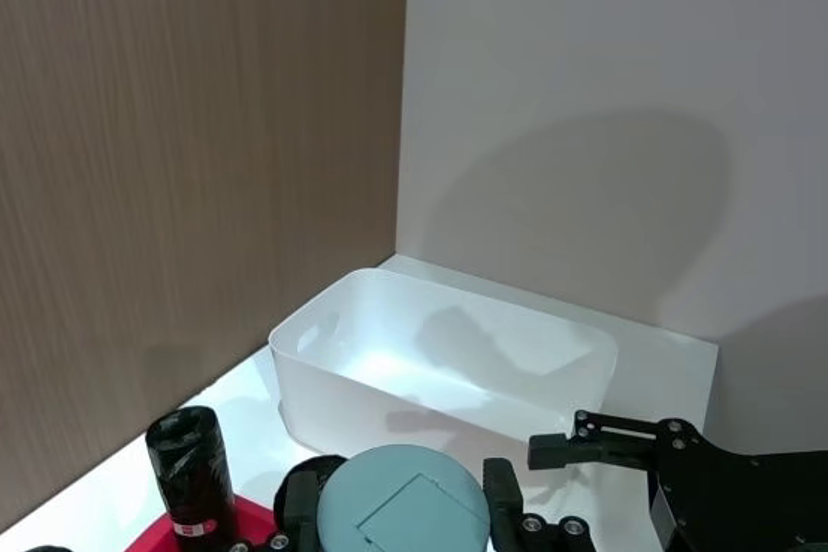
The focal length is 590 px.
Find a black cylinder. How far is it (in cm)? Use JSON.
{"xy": [184, 442], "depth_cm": 36.9}
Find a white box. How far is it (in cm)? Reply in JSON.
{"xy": [393, 356], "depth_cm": 71.5}
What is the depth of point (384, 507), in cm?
17.1
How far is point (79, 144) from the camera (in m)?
0.462
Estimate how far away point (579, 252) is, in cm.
81.8
